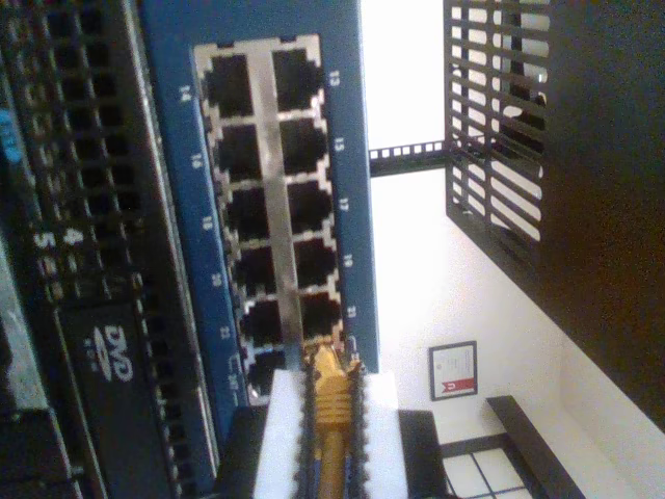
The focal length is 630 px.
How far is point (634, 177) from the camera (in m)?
0.30
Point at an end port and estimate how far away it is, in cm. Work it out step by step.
Location: (298, 77)
Opposite edges: (295, 50), (302, 109)
Span in pixels = sqrt((302 - 295)^2 + (109 - 50)^2) = 59 px
True span: about 1.2 cm
Depth = focal length * true span / span in pixels = 630 * 1.2 / 59 = 12.8 cm
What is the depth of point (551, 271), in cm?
39.9
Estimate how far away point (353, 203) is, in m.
0.14
